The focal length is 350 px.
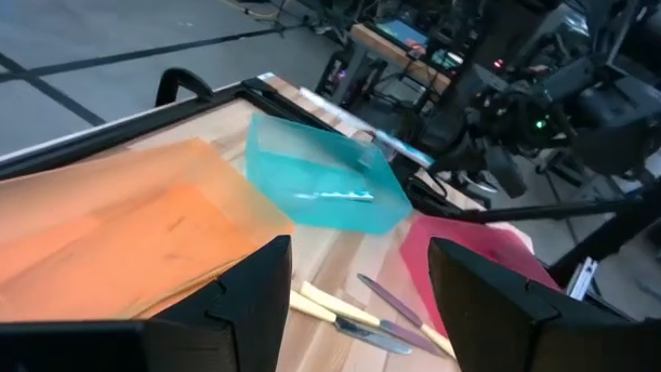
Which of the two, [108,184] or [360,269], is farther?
[360,269]

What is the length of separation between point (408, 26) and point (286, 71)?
1.277 meters

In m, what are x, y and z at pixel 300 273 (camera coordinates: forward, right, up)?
(0.450, -0.039, -0.112)

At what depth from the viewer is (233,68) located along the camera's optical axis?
2.777 meters

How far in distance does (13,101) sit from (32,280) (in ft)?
5.732

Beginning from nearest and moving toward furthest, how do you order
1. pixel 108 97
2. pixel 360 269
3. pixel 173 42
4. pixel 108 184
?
pixel 108 184 < pixel 360 269 < pixel 108 97 < pixel 173 42

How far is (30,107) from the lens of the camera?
155.8 cm

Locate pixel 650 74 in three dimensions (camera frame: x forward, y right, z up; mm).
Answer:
(329, 300, 105)

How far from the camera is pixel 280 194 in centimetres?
54.7

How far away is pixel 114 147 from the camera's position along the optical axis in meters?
0.470

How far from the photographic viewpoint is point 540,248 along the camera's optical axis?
2784 millimetres

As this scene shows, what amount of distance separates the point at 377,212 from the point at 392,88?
271.7 centimetres

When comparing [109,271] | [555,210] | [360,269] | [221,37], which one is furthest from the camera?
[221,37]

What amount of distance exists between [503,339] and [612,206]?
0.671 meters

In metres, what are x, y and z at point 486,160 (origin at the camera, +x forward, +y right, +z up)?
(0.386, 0.171, 0.028)

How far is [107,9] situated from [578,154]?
321.5cm

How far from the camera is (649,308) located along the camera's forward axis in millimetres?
2745

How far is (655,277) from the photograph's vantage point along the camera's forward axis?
3.265 meters

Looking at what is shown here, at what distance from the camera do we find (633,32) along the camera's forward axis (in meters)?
0.316

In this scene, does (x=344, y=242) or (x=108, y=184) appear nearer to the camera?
(x=108, y=184)

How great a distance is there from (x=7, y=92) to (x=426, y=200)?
191.9 centimetres

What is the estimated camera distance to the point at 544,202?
11.428 ft

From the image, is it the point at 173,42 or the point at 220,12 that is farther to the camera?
the point at 220,12
